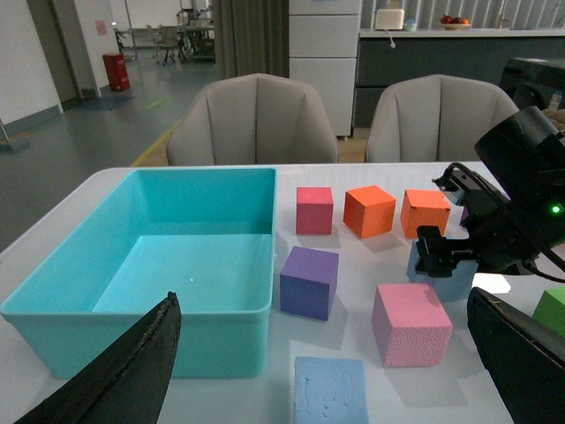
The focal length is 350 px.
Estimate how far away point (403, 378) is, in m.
0.356
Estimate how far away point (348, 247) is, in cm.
55.6
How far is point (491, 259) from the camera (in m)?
0.366
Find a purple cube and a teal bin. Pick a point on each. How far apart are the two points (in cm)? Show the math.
Purple cube: pixel (309, 274), depth ≈ 40.1 cm
Teal bin: pixel (189, 233), depth ≈ 58.7 cm
Offset across the image ≈ 18.9 cm
Depth offset = 58.7 - 40.1 = 18.6 cm
Total distance = √(offset across the image² + depth offset²) = √(18.9² + 18.6²) = 26.5 cm
